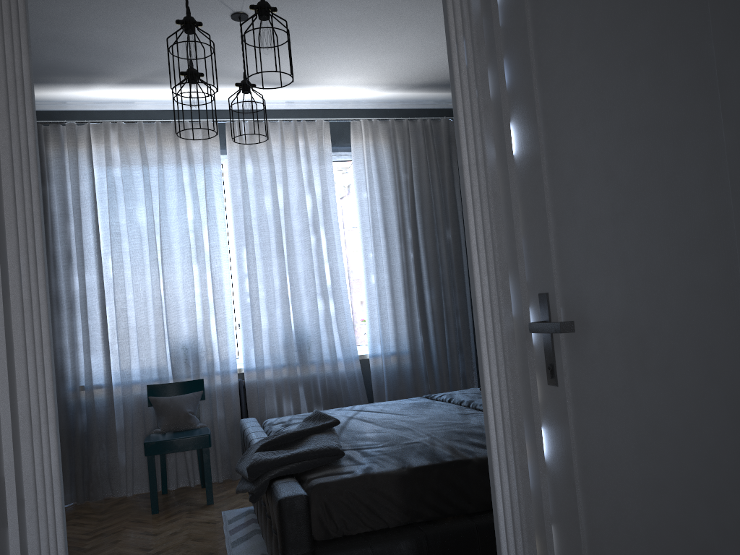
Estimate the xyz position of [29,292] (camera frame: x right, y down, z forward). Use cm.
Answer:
(-69, 1, 130)

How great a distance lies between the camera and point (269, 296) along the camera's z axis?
501 cm

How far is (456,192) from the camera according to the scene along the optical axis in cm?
553

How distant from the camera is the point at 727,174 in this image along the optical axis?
0.95 meters

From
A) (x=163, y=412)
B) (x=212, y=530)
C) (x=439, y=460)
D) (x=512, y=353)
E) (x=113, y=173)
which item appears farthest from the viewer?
(x=113, y=173)

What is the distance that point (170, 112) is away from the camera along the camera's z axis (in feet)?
16.9

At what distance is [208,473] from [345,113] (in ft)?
10.3

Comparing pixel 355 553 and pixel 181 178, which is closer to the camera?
pixel 355 553

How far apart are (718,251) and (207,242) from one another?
14.4 ft

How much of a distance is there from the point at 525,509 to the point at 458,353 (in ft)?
12.7

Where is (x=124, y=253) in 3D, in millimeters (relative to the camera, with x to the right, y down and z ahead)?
(-1835, -258, 4791)

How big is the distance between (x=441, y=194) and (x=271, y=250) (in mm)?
1515

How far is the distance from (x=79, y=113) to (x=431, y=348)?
11.0 ft

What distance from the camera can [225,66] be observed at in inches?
179

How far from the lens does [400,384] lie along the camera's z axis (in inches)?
208

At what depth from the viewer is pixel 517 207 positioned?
5.01ft

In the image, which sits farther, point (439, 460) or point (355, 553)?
point (439, 460)

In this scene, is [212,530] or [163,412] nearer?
[212,530]

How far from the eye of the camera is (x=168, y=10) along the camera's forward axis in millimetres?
3669

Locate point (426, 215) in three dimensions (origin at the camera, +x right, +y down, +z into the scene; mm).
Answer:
(479, -609, 5414)

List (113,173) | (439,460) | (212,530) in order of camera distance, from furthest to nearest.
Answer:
1. (113,173)
2. (212,530)
3. (439,460)

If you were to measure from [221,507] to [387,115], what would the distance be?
348cm

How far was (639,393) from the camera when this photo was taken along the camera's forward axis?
1.18 metres
